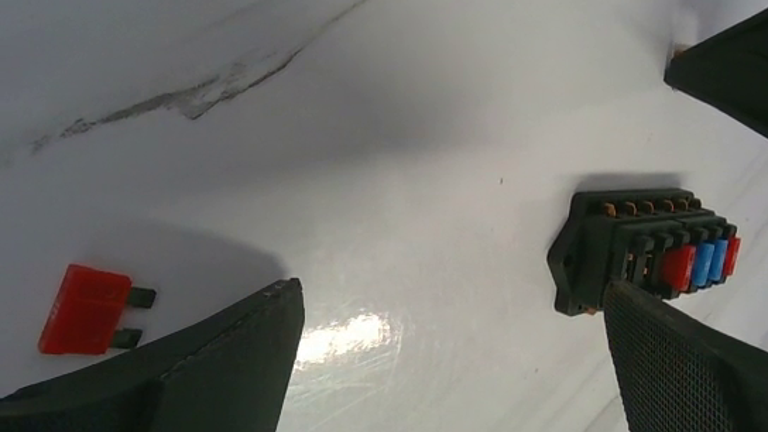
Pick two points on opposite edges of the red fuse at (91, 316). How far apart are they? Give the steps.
True size ≈ 1.9 cm
Edges: (54, 303), (140, 335)
Apparent size = √((140 − 54)² + (335 − 303)²) = 92 px
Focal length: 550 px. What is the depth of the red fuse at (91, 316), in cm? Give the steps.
Depth = focal length × true size ÷ apparent size = 550 × 1.9 ÷ 92 = 11.4 cm
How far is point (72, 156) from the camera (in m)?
0.11
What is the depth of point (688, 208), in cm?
26.6
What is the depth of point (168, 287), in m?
0.13
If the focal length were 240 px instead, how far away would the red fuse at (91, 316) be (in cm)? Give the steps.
Depth = focal length × true size ÷ apparent size = 240 × 1.9 ÷ 92 = 5.0 cm
